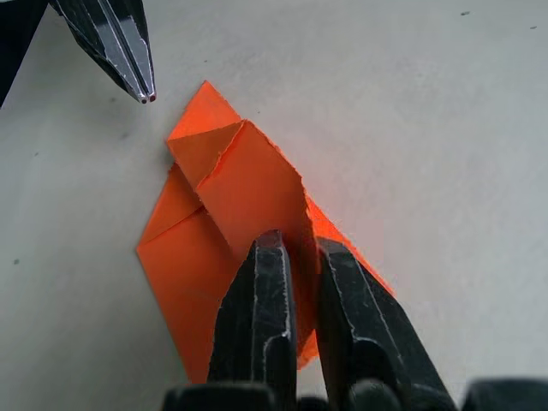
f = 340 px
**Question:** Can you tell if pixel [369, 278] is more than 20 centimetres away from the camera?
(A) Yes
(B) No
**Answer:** B

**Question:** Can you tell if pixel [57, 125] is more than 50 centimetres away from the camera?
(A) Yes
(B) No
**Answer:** B

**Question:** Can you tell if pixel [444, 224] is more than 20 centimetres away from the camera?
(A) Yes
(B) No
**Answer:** B

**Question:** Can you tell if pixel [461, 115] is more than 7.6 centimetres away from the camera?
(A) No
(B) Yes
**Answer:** B

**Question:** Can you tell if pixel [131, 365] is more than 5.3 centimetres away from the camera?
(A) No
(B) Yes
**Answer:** B

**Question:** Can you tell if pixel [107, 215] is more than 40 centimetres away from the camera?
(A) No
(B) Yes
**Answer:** A

